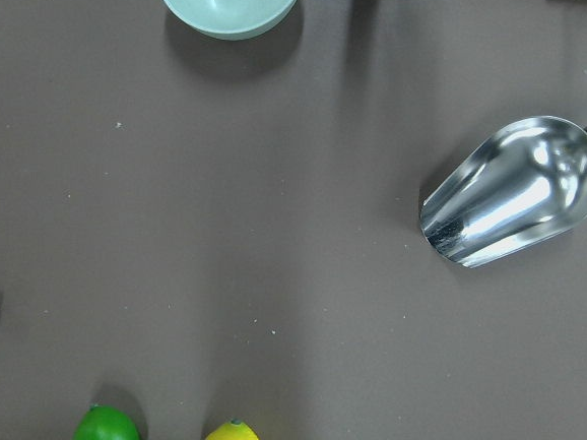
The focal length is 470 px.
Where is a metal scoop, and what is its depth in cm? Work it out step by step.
Location: (530, 183)
Edge pixels: (497, 132), (542, 240)
Size in pixels = √((542 - 497)² + (240 - 132)²) = 117 px
True size ≈ 9.7 cm
Distance from the camera = focal length × true size / size in pixels = 470 × 9.7 / 117 = 39.0 cm
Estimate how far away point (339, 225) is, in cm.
43.2
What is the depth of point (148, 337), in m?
0.440
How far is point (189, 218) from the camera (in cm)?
44.6
